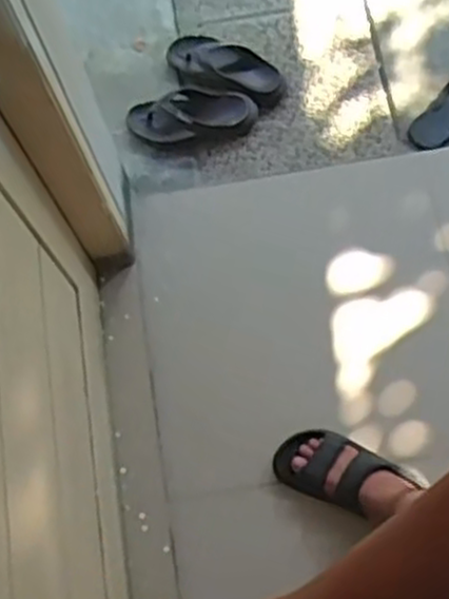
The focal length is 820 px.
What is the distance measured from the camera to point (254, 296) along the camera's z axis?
1661 millimetres

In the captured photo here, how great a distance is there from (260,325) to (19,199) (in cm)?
65.0

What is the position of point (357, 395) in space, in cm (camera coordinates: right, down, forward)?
(25.1, 18.1, 152.8)

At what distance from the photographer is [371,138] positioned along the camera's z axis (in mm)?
1704

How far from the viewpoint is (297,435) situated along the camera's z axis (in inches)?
59.04

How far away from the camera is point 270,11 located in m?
1.86

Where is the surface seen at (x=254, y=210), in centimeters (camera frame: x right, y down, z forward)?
(6.3, -18.4, 170.3)

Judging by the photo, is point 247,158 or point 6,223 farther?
point 247,158

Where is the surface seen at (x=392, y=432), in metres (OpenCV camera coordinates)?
(0.312, 0.247, 1.505)

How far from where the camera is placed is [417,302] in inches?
61.50

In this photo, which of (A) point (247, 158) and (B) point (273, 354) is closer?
(B) point (273, 354)

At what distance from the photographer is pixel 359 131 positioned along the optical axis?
1723 mm

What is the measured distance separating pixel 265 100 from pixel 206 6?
0.29 meters

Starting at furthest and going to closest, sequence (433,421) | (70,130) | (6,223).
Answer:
(433,421)
(70,130)
(6,223)

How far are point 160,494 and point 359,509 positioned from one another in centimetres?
35.4

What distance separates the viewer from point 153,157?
171.1 cm

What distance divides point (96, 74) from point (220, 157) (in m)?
0.34

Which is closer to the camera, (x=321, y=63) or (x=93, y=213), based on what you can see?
(x=93, y=213)

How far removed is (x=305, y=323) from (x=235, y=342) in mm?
154

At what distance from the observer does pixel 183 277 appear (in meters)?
1.66

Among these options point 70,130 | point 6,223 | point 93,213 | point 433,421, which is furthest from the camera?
point 433,421

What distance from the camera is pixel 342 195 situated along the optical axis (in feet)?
5.54

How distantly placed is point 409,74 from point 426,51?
0.198 ft
